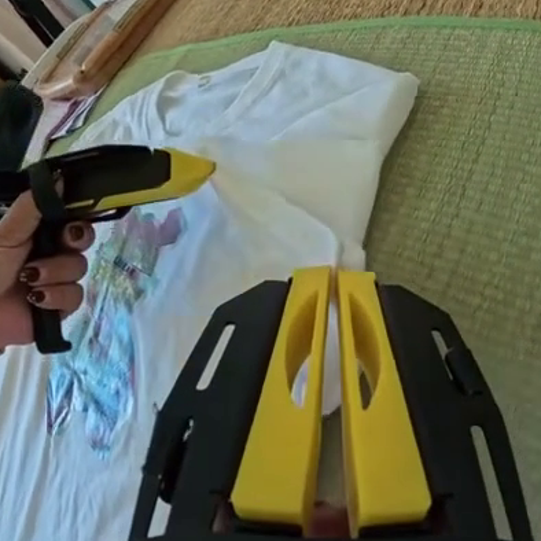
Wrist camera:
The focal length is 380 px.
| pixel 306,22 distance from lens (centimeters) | 40.8 |
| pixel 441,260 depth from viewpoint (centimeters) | 21.5 |
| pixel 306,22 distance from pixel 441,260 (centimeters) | 35.4 |
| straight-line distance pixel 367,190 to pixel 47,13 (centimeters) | 129.6 |
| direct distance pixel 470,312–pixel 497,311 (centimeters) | 1.6 |
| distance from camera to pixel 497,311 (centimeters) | 18.6 |
